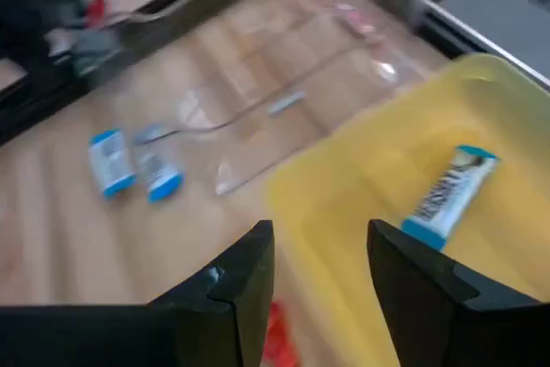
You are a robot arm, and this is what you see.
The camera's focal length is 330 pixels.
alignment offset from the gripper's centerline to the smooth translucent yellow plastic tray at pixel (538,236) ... right 15.6 centimeters, then down 5.9 centimeters
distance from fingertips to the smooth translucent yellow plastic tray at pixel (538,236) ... 19.7 centimeters
